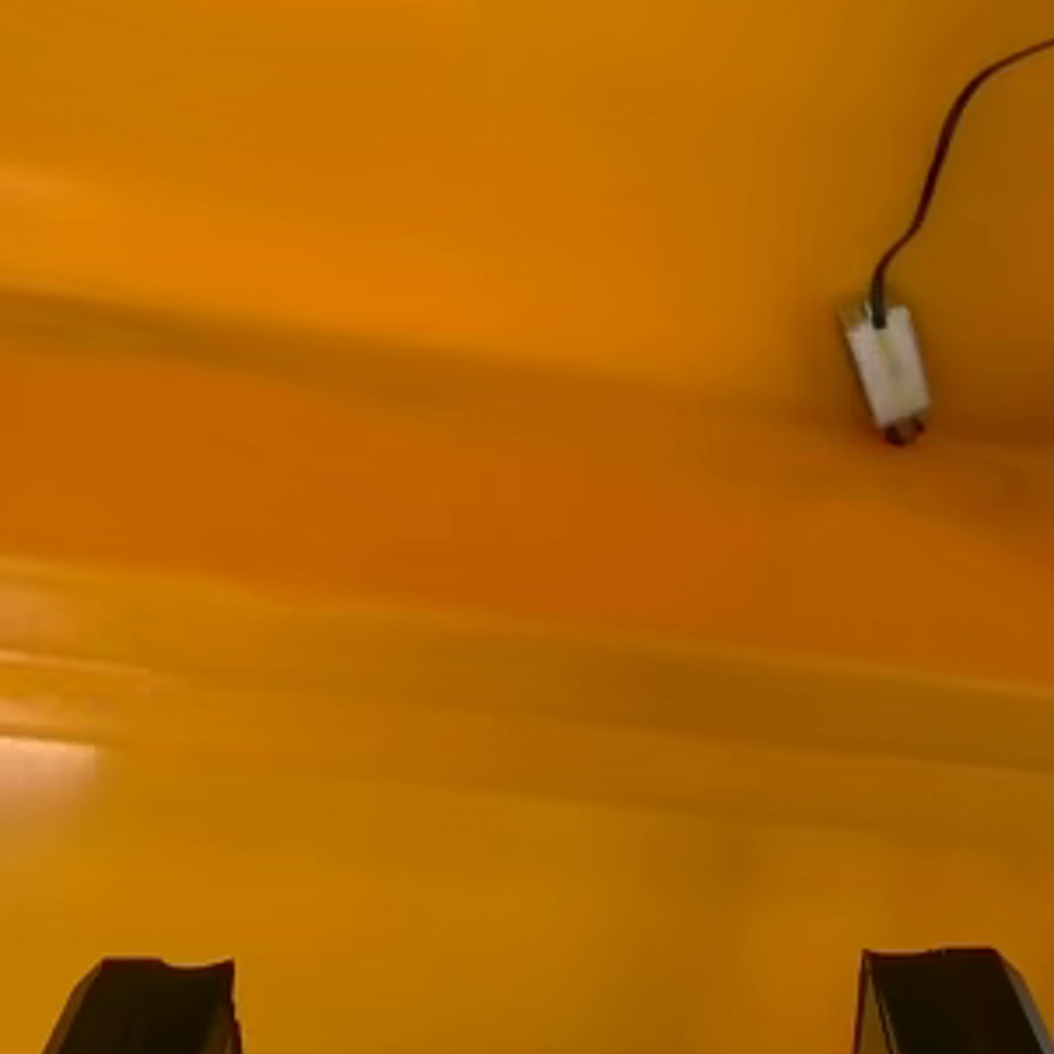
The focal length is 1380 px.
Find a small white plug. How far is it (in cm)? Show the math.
Location: (894, 376)
Opposite edges: (859, 379), (919, 359)
Apparent size = sqrt((919 - 859)^2 + (379 - 359)^2) = 63 px
True size: about 1.1 cm
Distance from the camera = focal length * true size / apparent size = 1380 * 1.1 / 63 = 24.1 cm
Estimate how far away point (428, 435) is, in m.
0.221
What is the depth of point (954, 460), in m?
0.247
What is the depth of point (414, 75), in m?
0.214
